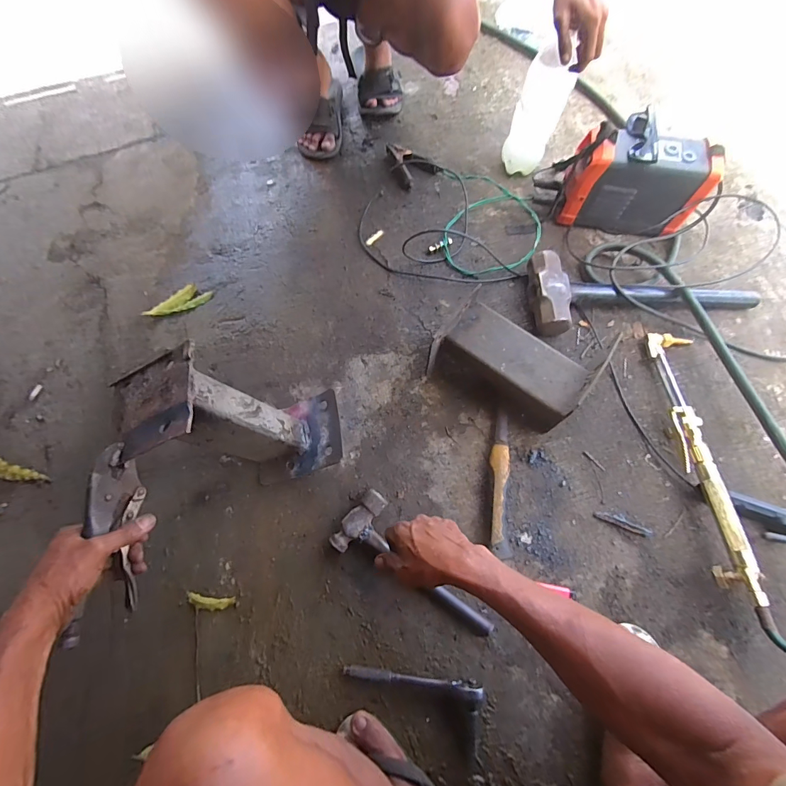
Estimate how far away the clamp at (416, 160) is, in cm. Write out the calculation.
Edge pixels: (386, 145), (410, 189)
Physical size ≈ 12.0 cm
Size in the image = √((410 - 386)² + (189 - 145)²) = 50 px
Focal length ≈ 380 px
Depth = focal length × physical size / size in the image = 380 × 12.0 / 50 = 91.2 cm
